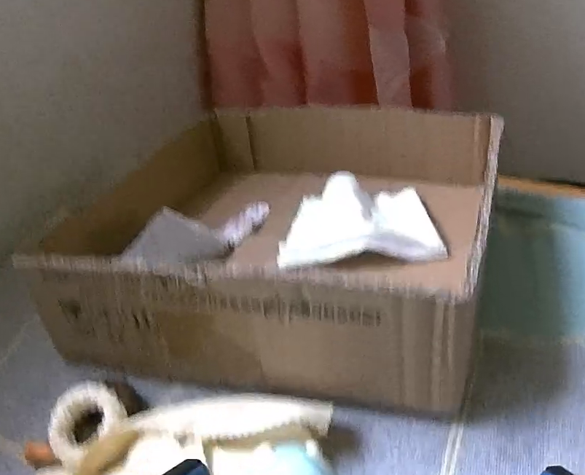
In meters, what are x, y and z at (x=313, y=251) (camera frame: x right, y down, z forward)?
(0.013, 0.009, 0.336)

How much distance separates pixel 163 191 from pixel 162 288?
0.612 ft

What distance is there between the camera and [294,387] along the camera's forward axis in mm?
267

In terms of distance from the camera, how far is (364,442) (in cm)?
24.6

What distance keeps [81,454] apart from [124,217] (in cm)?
18.9

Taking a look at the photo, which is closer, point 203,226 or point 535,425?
point 535,425

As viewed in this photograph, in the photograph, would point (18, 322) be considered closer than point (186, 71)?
Yes

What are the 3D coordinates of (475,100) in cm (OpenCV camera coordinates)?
(37.4, -30.2, 108.6)

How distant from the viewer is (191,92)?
79.2 cm

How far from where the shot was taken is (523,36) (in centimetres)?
98.7

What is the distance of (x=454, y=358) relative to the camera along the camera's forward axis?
22.2cm

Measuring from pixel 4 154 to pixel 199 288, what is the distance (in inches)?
13.51

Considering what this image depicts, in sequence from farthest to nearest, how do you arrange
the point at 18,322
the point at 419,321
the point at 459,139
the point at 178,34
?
the point at 178,34 > the point at 459,139 > the point at 18,322 > the point at 419,321

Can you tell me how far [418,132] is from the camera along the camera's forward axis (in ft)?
1.409

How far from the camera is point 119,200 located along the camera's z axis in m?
0.379

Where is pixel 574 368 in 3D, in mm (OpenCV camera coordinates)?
(154, 68, 263)

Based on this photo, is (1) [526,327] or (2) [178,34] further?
(2) [178,34]

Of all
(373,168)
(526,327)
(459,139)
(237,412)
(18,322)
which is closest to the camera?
(237,412)

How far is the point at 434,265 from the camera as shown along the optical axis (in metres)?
0.328

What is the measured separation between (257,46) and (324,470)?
685 mm

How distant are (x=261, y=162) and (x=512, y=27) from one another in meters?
0.767

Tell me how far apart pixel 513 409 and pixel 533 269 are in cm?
12.7

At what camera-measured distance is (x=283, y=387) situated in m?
0.268
